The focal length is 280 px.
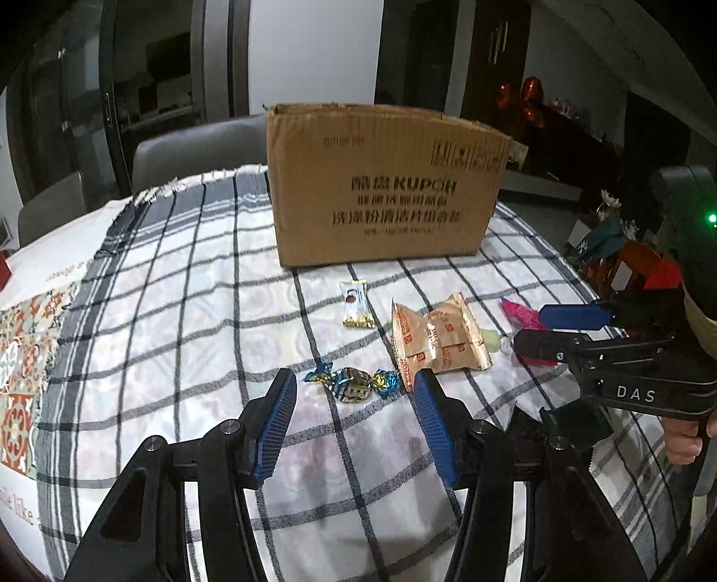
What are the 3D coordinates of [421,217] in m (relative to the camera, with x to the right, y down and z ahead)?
(0.065, -0.086, 0.257)

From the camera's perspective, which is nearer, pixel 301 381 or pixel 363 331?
pixel 301 381

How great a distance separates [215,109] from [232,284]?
134.0 centimetres

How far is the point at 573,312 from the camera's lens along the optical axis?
0.15 m

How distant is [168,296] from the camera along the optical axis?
24.0 cm

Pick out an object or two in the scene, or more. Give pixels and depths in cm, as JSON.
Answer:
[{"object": "cardboard box", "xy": [386, 188], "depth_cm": 22.7}, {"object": "small white-and-gold packet", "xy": [356, 305], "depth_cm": 23.7}, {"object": "blue-and-gold twisted candy", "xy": [354, 385], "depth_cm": 17.7}, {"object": "grey chair", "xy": [193, 152], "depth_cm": 48.3}, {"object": "pink packet", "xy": [520, 314], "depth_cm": 22.8}, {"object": "pale green candy", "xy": [491, 338], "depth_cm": 21.9}]

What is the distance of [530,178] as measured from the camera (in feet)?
6.82

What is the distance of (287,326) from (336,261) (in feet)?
0.29

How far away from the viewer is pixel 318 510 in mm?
131

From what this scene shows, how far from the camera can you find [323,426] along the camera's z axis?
0.561 feet

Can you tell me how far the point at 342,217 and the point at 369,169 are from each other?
0.05m

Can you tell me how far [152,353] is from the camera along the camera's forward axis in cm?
19.2

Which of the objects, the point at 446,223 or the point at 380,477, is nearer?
the point at 380,477

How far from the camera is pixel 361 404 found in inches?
7.26

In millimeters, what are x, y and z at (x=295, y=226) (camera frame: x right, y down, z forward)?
(-53, -70, 236)

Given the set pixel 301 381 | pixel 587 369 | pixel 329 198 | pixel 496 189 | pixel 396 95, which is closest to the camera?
pixel 587 369

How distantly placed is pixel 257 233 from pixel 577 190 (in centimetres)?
368.1

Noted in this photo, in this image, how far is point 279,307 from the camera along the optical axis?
0.24 m
